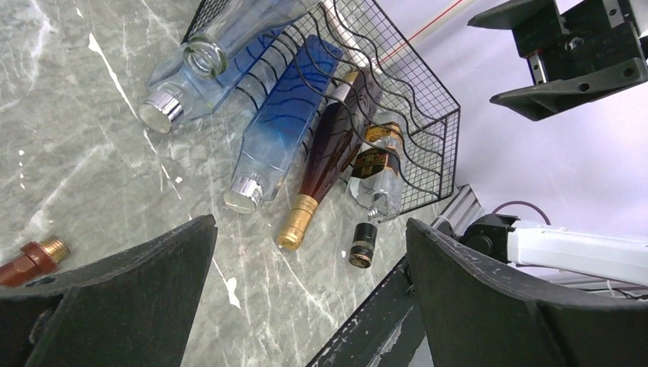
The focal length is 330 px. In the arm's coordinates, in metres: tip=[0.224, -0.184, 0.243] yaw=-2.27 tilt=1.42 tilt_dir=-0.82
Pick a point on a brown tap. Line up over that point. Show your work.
Brown tap: at (43, 254)
Spot straight below the gripper: (158, 292)
Offset right in the picture ≈ -0.093 m
Offset up in the picture ≈ 0.012 m
Picture right, in the arm's axes = (cos(yaw), sin(yaw)) = (cos(-2.27), sin(-2.27)) = (-0.644, -0.765)
Picture up, in the arm's axes = (-sin(yaw), cos(yaw)) = (0.765, -0.644)
Move = offset right * picture right + offset up * picture up = -0.093 * (-0.644, -0.765) + 0.012 * (0.765, -0.644) = (0.069, 0.063) m
Goal = tip + move = (0.224, -0.184) + (0.069, 0.063) = (0.293, -0.121) m
Distance to move = sqrt(0.069^2 + 0.063^2) = 0.093 m
Lined up before moving (within 0.02 m)? 0.093 >= 0.02, so no
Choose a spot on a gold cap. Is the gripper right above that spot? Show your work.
Gold cap: at (304, 206)
Spot straight below the gripper: (158, 292)
Offset right in the picture ≈ 0.125 m
Offset up in the picture ≈ 0.109 m
Picture right, in the arm's axes = (cos(yaw), sin(yaw)) = (cos(-2.27), sin(-2.27)) = (-0.644, -0.765)
Picture up, in the arm's axes = (-sin(yaw), cos(yaw)) = (0.765, -0.644)
Move = offset right * picture right + offset up * picture up = 0.125 * (-0.644, -0.765) + 0.109 * (0.765, -0.644) = (0.003, -0.166) m
Goal = tip + move = (0.224, -0.184) + (0.003, -0.166) = (0.227, -0.350) m
Distance to move = sqrt(0.003^2 + (-0.166)^2) = 0.166 m
Lined up (within 0.02 m)? 0.166 >= 0.02, so no
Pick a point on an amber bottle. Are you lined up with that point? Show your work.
Amber bottle: at (336, 141)
Spot straight below the gripper: (158, 292)
Offset right in the picture ≈ 0.163 m
Offset up in the picture ≈ 0.214 m
Picture right, in the arm's axes = (cos(yaw), sin(yaw)) = (cos(-2.27), sin(-2.27)) = (-0.644, -0.765)
Picture up, in the arm's axes = (-sin(yaw), cos(yaw)) = (0.765, -0.644)
Move = offset right * picture right + offset up * picture up = 0.163 * (-0.644, -0.765) + 0.214 * (0.765, -0.644) = (0.059, -0.263) m
Goal = tip + move = (0.224, -0.184) + (0.059, -0.263) = (0.283, -0.447) m
Distance to move = sqrt(0.059^2 + (-0.263)^2) = 0.270 m
Lined up (within 0.02 m)? 0.270 >= 0.02, so no
